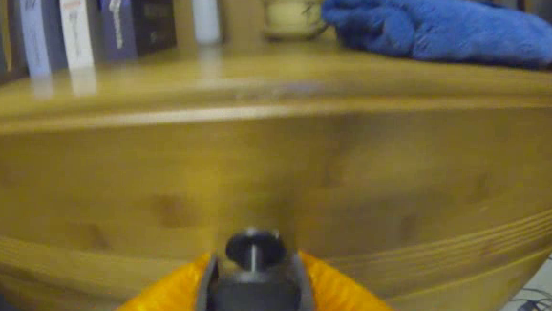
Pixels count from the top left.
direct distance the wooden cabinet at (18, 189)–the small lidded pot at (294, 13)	31.8 cm
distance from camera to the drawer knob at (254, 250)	13.1 cm
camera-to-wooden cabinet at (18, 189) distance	12.4 cm
